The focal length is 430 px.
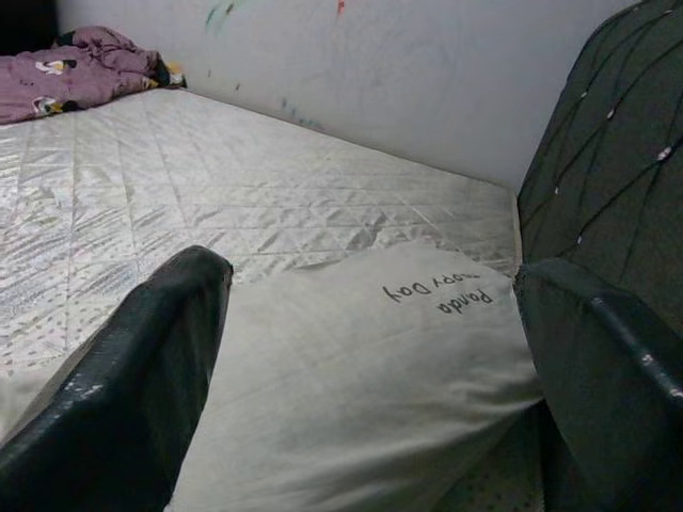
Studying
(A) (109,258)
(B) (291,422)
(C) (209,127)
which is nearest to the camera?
(B) (291,422)

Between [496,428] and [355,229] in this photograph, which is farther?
[355,229]

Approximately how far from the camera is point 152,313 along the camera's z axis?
6.7cm

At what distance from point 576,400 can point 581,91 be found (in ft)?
3.56

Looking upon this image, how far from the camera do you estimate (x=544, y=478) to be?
19.37 inches

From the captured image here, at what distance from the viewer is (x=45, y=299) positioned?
0.60 m

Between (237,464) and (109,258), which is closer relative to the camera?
(237,464)

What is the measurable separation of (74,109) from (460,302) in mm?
1237

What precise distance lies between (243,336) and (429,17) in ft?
3.83

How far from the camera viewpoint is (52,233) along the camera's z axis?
727mm

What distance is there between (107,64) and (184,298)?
5.761 feet

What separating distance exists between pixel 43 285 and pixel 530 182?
111.4cm

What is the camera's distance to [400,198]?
3.699 ft

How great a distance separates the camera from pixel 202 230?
81.5cm

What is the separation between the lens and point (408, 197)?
1.14 m

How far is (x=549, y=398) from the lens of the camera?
0.294 ft

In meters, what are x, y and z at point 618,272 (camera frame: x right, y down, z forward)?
(0.327, 0.024, 0.509)

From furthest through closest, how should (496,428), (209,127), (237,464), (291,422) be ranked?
(209,127) > (496,428) > (291,422) > (237,464)

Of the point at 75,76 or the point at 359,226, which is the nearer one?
the point at 359,226

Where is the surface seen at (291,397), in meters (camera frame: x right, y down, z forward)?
(-0.039, 0.116, 0.345)

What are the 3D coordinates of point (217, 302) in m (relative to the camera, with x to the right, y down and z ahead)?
(-0.026, 0.011, 0.091)

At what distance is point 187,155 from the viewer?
3.602 ft

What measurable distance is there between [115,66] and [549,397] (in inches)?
69.17
